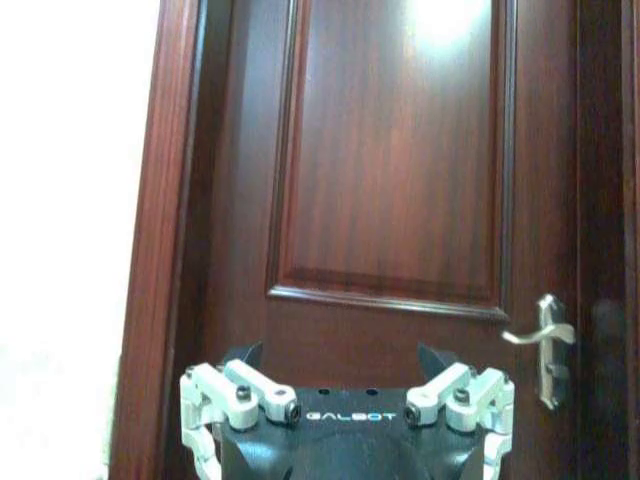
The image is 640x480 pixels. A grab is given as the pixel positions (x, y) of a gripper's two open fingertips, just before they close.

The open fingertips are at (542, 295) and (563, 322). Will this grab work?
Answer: No

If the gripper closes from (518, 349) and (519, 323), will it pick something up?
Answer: Yes

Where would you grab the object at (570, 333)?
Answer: [[528, 319], [530, 347]]

